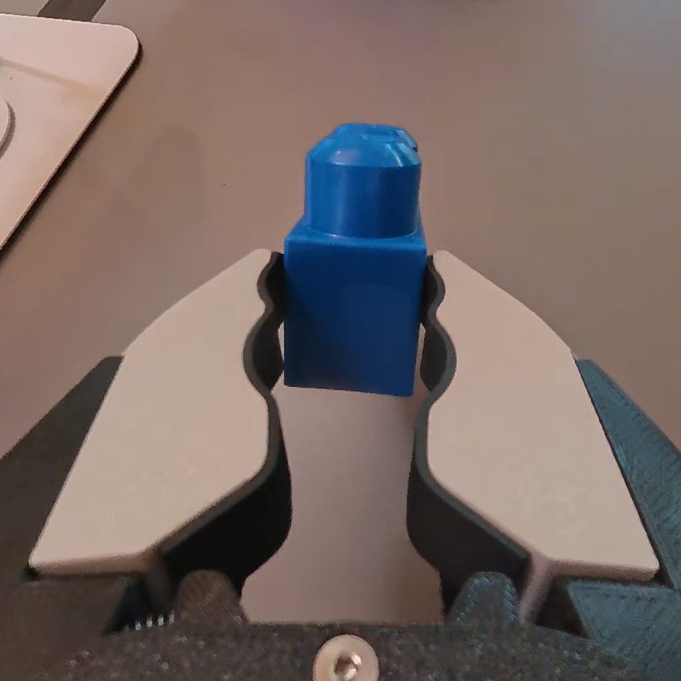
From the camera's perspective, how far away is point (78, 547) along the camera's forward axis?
0.215ft

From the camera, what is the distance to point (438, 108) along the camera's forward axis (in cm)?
26.5

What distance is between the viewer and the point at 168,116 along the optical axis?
0.30 m

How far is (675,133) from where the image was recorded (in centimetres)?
23.3

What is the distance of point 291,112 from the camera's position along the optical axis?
28.3 centimetres

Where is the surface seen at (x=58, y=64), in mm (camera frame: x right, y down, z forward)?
(-176, -174, 330)

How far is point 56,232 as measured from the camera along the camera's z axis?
0.28 m

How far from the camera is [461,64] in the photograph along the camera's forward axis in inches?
10.74

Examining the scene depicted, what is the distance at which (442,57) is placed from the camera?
277 mm

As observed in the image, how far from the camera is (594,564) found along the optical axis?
2.51 inches
